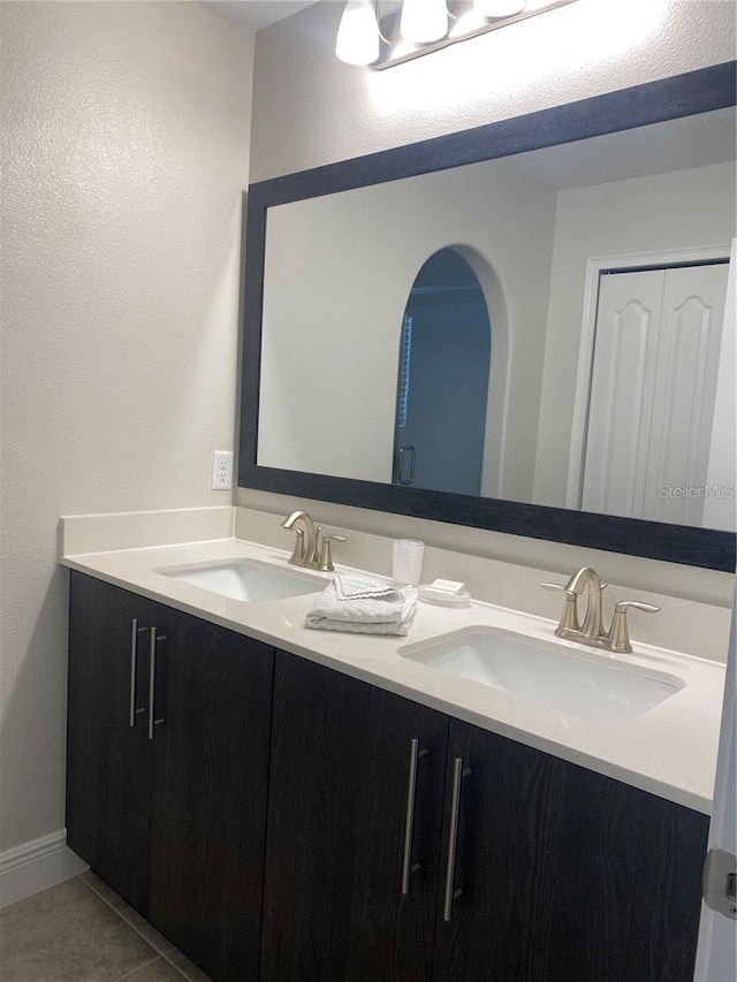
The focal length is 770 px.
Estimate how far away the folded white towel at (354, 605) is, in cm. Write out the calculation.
Edge pixels: (314, 601), (415, 612)
Actual span ≈ 19.8 cm
Span in the image = √((415 − 314)² + (612 − 601)²) = 102 px
Depth = focal length × actual span / span in the image = 770 × 19.8 / 102 = 149.5 cm
